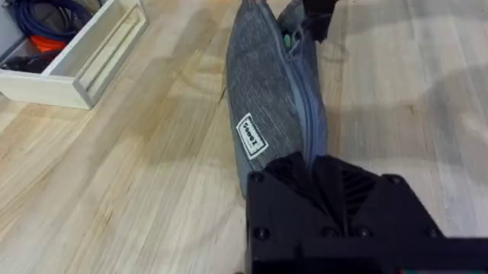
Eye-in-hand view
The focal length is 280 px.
[request] Length of the straight line joining the bag at 277,109 and the small white label at 255,144?
A: 3.5 cm
B: 1.8 cm
[reply] A
[request] Guess how far the small white label is from the lens.
A: 6.6 cm
B: 12.3 cm
C: 3.5 cm
D: 22.9 cm
[reply] D
[request] Say the depth of the bag.
A: 12.1 cm
B: 21.3 cm
C: 6.9 cm
[reply] B
[request] Quick check: width of the small white label?
A: 9.4 cm
B: 1.8 cm
C: 5.4 cm
D: 3.1 cm
[reply] B
